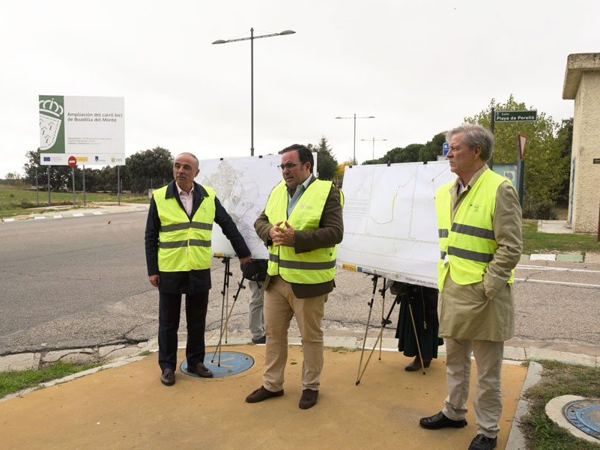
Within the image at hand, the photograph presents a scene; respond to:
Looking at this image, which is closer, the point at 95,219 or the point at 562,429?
the point at 562,429

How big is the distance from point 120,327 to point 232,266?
148 inches

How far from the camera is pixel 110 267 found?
10.2m

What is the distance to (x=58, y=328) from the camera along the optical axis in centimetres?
605

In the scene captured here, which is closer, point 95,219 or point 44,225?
point 44,225

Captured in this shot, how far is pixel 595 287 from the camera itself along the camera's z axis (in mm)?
8147

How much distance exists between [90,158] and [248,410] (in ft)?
125

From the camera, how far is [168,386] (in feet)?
13.7

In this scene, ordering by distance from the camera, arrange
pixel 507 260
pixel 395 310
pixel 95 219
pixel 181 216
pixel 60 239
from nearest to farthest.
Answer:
pixel 507 260
pixel 181 216
pixel 395 310
pixel 60 239
pixel 95 219

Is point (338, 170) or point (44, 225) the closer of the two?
point (44, 225)

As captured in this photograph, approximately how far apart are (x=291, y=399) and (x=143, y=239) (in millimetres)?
11826

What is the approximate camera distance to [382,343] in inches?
214

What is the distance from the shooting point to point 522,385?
410 cm

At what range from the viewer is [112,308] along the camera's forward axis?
7024mm

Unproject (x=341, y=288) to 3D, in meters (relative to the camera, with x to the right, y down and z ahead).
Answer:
(0.70, 1.08, 8.42)

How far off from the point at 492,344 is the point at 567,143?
38572 millimetres

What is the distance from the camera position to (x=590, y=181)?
637 inches

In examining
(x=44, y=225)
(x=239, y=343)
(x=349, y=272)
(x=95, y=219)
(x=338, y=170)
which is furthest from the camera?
(x=338, y=170)

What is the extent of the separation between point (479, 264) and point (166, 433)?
2.35 m

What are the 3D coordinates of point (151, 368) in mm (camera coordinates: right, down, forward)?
(-1402, 1352, 4628)

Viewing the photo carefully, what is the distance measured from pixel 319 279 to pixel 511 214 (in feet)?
4.77

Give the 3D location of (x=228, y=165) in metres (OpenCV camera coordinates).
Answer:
(-0.80, -0.66, 5.48)

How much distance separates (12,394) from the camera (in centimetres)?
405
